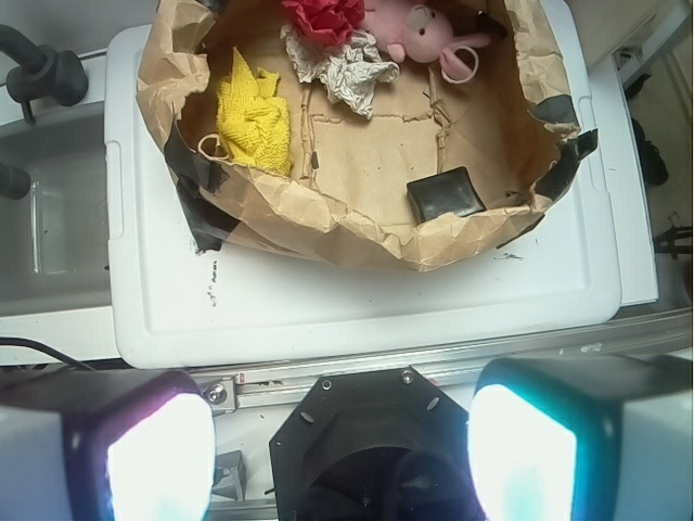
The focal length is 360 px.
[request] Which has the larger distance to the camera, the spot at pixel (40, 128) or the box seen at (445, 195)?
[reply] the spot at pixel (40, 128)
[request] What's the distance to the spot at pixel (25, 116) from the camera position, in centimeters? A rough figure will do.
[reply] about 30 centimeters
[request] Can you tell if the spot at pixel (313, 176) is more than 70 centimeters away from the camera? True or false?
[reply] false
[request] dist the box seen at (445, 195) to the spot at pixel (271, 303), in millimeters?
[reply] about 157 millimeters
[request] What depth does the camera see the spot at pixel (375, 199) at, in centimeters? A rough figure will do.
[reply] about 29 centimeters
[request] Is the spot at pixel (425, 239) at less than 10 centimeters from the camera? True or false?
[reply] false
